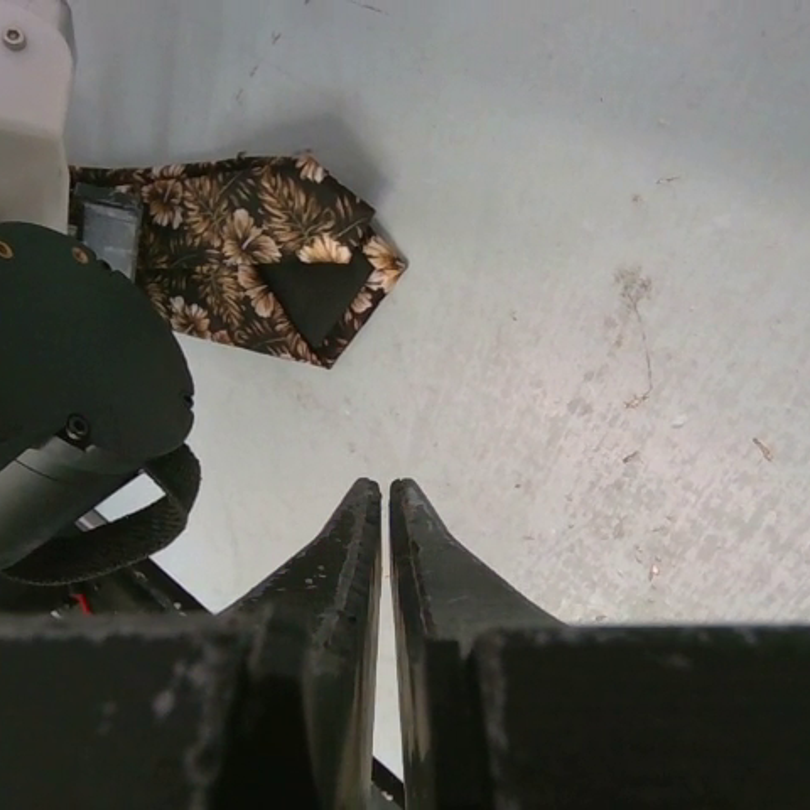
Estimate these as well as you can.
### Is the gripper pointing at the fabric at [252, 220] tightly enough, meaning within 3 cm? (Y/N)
N

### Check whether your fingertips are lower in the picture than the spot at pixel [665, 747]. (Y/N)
N.

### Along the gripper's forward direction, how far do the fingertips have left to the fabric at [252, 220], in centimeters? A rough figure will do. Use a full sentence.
Counting only the direction the gripper points, the fabric at [252, 220] is ahead of the jaw tips by 13 cm.

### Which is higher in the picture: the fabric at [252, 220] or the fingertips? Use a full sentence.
In the picture, the fabric at [252, 220] appears higher than the fingertips.

